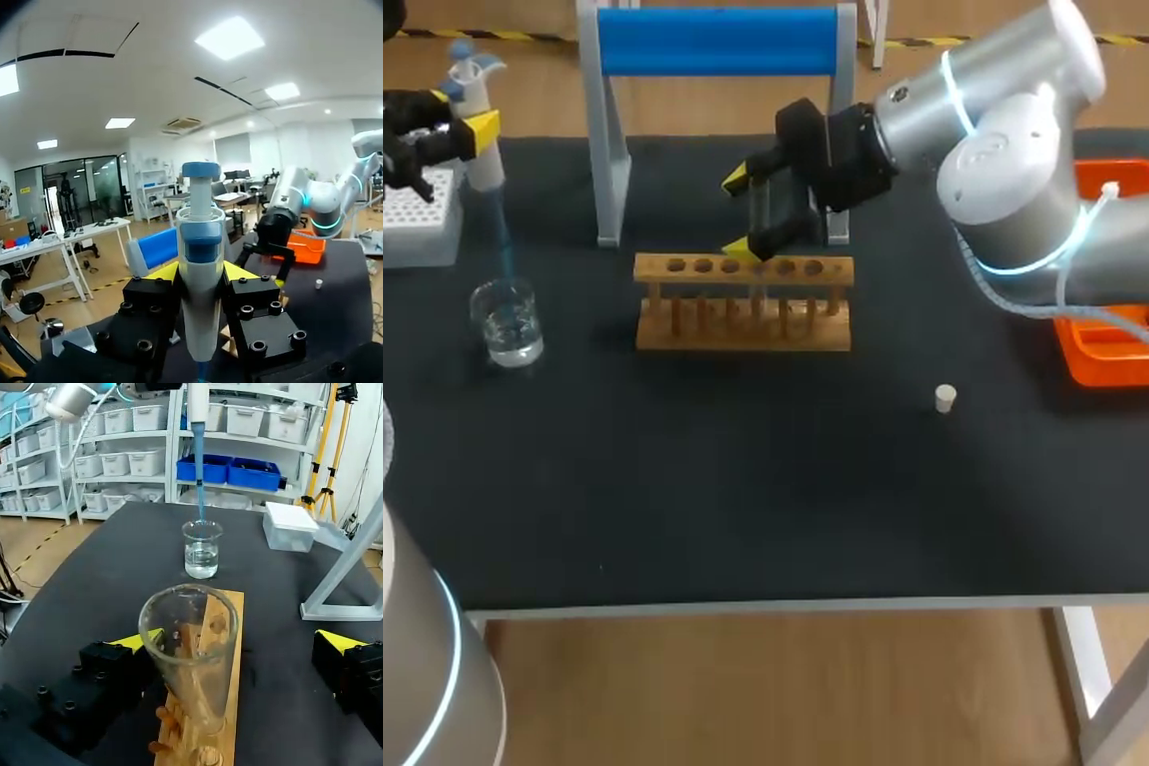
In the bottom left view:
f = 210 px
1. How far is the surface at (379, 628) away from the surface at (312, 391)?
171 cm
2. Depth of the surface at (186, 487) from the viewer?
205 cm
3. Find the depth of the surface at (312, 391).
93 cm
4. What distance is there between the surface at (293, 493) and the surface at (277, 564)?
145 cm
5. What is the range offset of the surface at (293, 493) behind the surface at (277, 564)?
111 cm
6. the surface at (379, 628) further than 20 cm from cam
Yes
